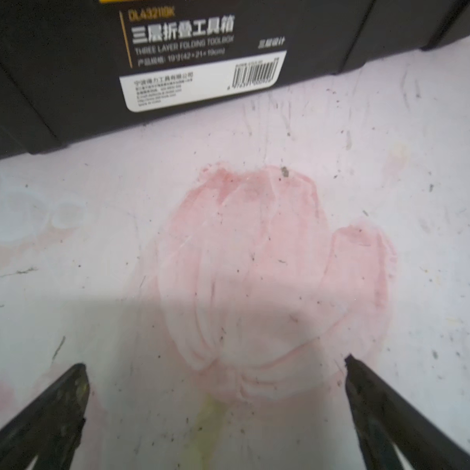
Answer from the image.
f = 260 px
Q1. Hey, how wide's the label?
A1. 1.8cm

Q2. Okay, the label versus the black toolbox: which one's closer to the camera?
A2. the black toolbox

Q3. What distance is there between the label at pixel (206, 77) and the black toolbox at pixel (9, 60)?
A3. 7.9cm

